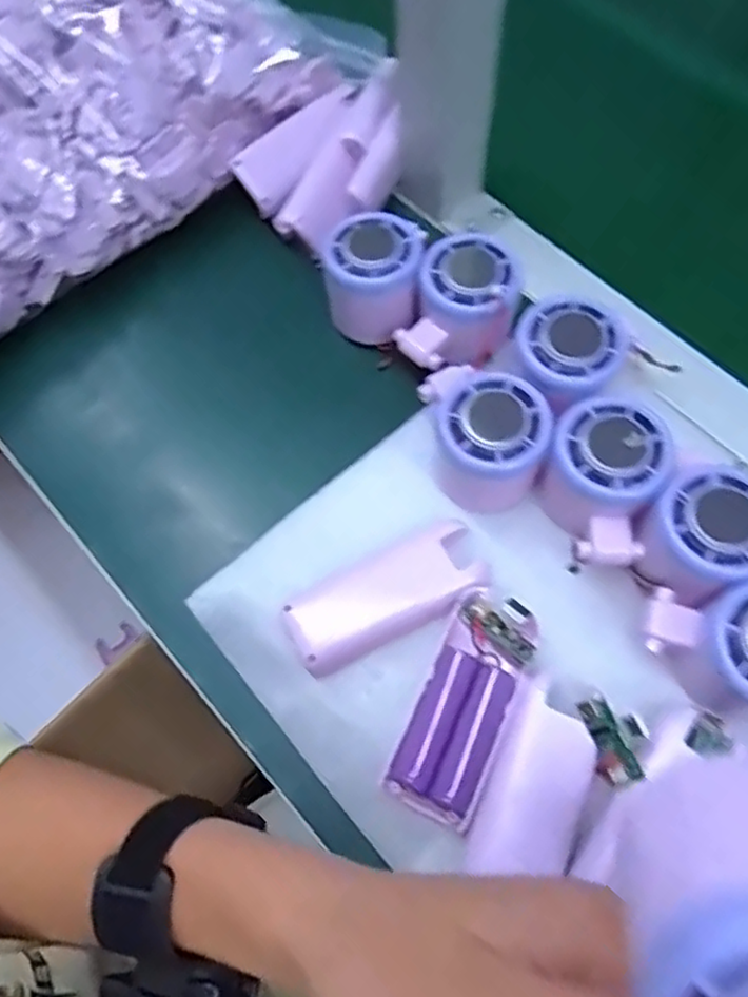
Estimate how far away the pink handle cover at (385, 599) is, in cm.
36.3
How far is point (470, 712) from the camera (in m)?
0.326
